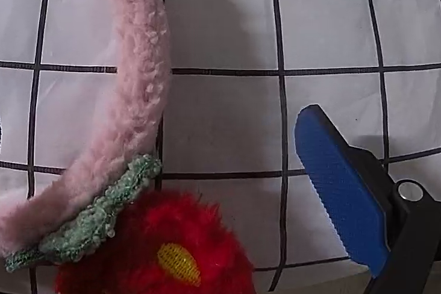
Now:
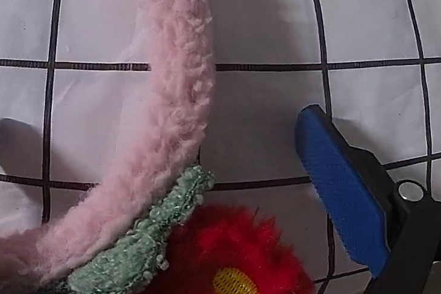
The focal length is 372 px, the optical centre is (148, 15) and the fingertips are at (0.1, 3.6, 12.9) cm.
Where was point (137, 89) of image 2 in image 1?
[107, 89]
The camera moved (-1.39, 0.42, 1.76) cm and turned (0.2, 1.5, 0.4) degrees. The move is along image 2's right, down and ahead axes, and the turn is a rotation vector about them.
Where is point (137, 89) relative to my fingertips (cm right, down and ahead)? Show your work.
Same point in image 1: (107, 89)
Lens distortion: small
With the camera's turn undone = (107, 89) rotated by (-0.2, -1.5, -0.4) degrees = (98, 91)
Shift in x = 98 - 137 = -39 px
Pixels from centre = 98 - 148 = -50 px
Depth = (focal length · move right - pixels from centre · move ahead) / shift = (372 · (-1.39) - (-50) · 1.76) / (-39) = (-517.08 - (-88)) / (-39) = -429.08 / (-39) = 11.0 cm
Right of the camera = (x - centre x) · depth / focal length = (137 - 148) · 11.0 / 372 = -0.3 cm
Down from the camera = (y - centre y) · depth / focal length = (89 - 15) · 11.0 / 372 = 2.2 cm
Offset = (right, down, depth) - fingertips = (-0.3, 2.2, 11.0) - (0.1, 3.6, 12.9) = (-0.4, -1.4, -1.9) cm
Between the fingers? no
